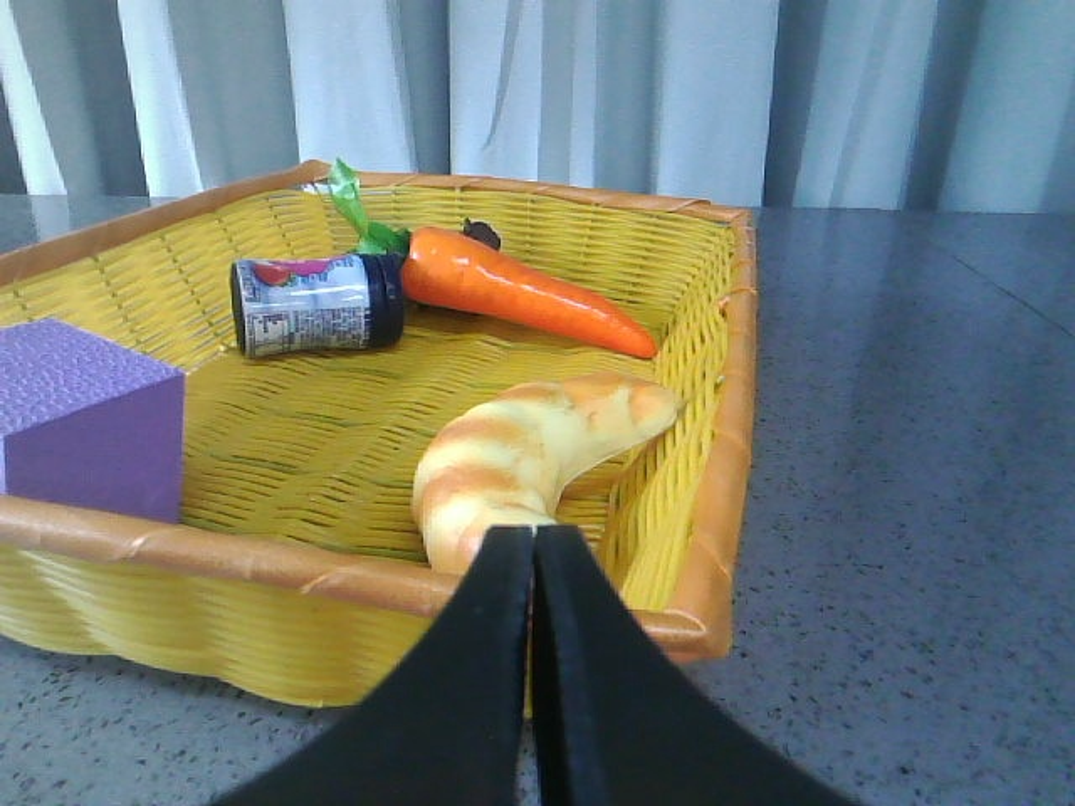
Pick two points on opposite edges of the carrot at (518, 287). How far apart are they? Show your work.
Real size ≈ 11.8 cm
Endpoints: (406, 259), (627, 314)
Size in the image = √((627 - 406)² + (314 - 259)²) = 228 px
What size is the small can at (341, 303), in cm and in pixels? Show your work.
Real size ≈ 7.9 cm
Endpoints: (233, 309), (403, 300)
Size in the image = √((403 - 233)² + (309 - 300)²) = 170 px
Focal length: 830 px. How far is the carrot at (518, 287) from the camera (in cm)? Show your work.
Depth = focal length · real size / size in the image = 830 · 11.8 / 228 = 43.0 cm
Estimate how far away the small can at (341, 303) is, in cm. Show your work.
Depth = focal length · real size / size in the image = 830 · 7.9 / 170 = 38.6 cm
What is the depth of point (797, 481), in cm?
34.2
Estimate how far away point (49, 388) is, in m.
0.238
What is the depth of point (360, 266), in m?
0.408
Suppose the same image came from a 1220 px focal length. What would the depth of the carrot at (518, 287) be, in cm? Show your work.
Depth = focal length · real size / size in the image = 1220 · 11.8 / 228 = 63.1 cm
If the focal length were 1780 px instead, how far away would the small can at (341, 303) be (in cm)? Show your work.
Depth = focal length · real size / size in the image = 1780 · 7.9 / 170 = 82.7 cm
